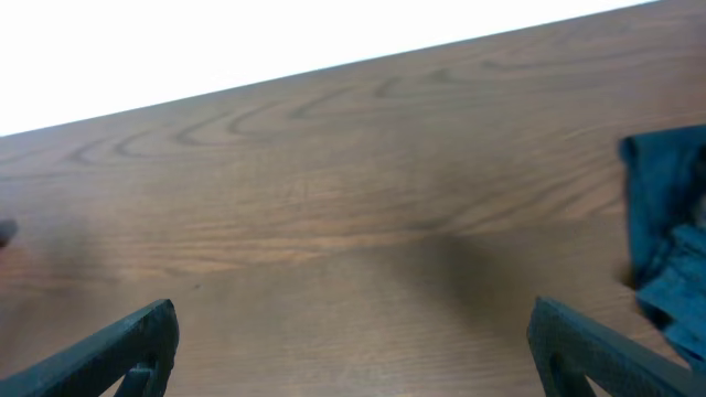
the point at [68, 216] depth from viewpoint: 525 millimeters
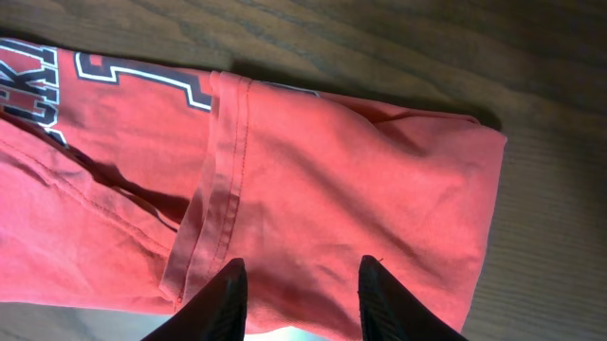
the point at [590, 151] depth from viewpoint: 212 millimeters
